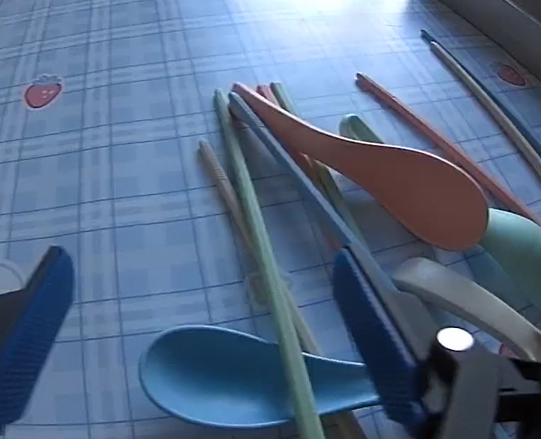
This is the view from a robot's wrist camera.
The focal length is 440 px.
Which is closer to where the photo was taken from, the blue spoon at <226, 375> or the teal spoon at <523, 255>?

the blue spoon

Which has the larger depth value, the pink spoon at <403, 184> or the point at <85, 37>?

the point at <85, 37>

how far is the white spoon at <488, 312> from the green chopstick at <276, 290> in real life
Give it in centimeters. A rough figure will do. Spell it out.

nine centimetres

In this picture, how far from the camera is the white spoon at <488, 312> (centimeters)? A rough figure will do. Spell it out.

sixteen centimetres

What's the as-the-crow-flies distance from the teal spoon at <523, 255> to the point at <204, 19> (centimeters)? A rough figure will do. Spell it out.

twenty-five centimetres

